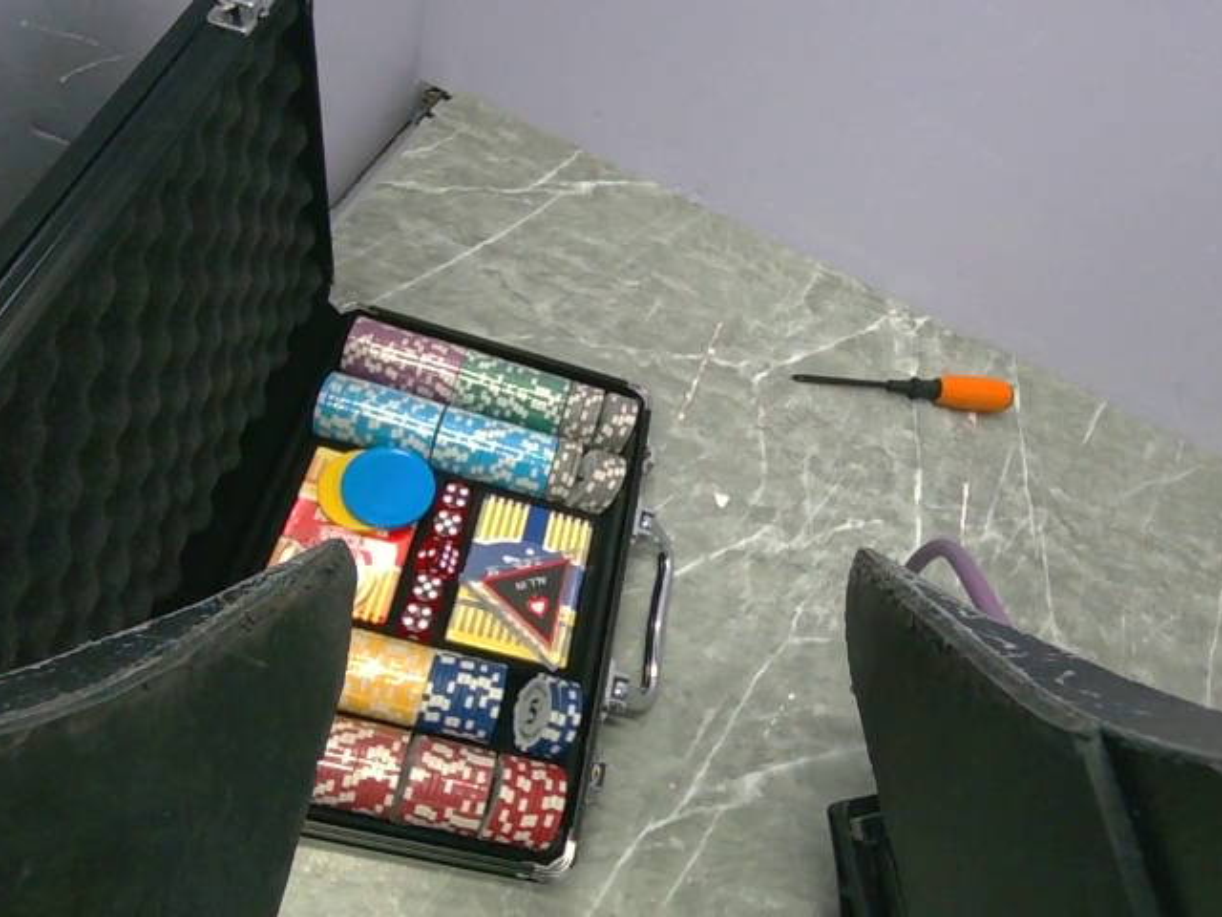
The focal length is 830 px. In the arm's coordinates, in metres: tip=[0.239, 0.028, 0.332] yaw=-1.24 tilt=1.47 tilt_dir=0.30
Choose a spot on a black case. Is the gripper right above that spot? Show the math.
Black case: at (65, 501)
Where the gripper would land: (435, 825)
Error right in the image ~ -0.149 m
Error up in the image ~ 0.074 m
Image right, in the arm's axes = (cos(yaw), sin(yaw)) = (cos(-1.24), sin(-1.24)) = (0.325, -0.946)
Image up, in the arm's axes = (-sin(yaw), cos(yaw)) = (0.946, 0.325)
Move = error right * image right + error up * image up = -0.149 * (0.325, -0.946) + 0.074 * (0.946, 0.325) = (0.022, 0.165) m
New position = tip + move = (0.239, 0.028) + (0.022, 0.165) = (0.261, 0.193) m
Length of the move = sqrt(0.022**2 + 0.165**2) = 0.166 m
Lined up (within 0.02 m)? 0.166 >= 0.02, so no
